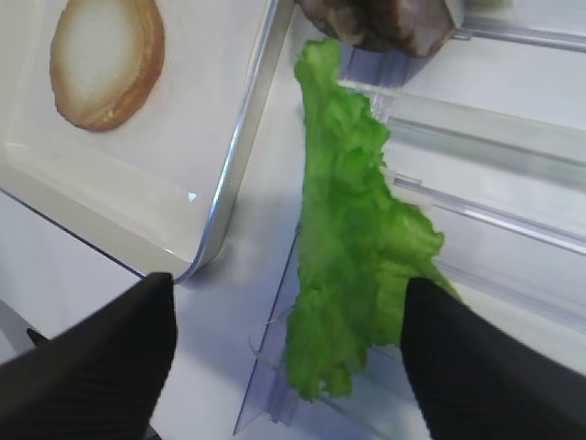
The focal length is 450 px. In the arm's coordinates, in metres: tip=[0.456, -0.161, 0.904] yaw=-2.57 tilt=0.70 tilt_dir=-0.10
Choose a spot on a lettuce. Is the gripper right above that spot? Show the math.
Lettuce: at (364, 242)
Spot straight below the gripper: (324, 289)
Offset right in the image ~ 0.018 m
Offset up in the image ~ 0.015 m
Image right, in the arm's axes = (cos(yaw), sin(yaw)) = (cos(-2.57), sin(-2.57)) = (-0.841, -0.541)
Image up, in the arm's axes = (-sin(yaw), cos(yaw)) = (0.541, -0.841)
Move = offset right * image right + offset up * image up = 0.018 * (-0.841, -0.541) + 0.015 * (0.541, -0.841) = (-0.007, -0.022) m
Target = tip + move = (0.456, -0.161) + (-0.007, -0.022) = (0.449, -0.183) m
Distance to move = sqrt((-0.007)**2 + (-0.022)**2) = 0.023 m
Lined up (within 0.02 m)? 0.023 >= 0.02, so no
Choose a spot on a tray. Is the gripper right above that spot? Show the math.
Tray: at (145, 190)
Spot straight below the gripper: (324, 289)
Offset right in the image ~ -0.165 m
Offset up in the image ~ 0.039 m
Image right, in the arm's axes = (cos(yaw), sin(yaw)) = (cos(-2.57), sin(-2.57)) = (-0.841, -0.541)
Image up, in the arm's axes = (-sin(yaw), cos(yaw)) = (0.541, -0.841)
Move = offset right * image right + offset up * image up = -0.165 * (-0.841, -0.541) + 0.039 * (0.541, -0.841) = (0.160, 0.056) m
Target = tip + move = (0.456, -0.161) + (0.160, 0.056) = (0.616, -0.105) m
Distance to move = sqrt(0.160**2 + 0.056**2) = 0.170 m
Lined up (within 0.02 m)? 0.170 >= 0.02, so no
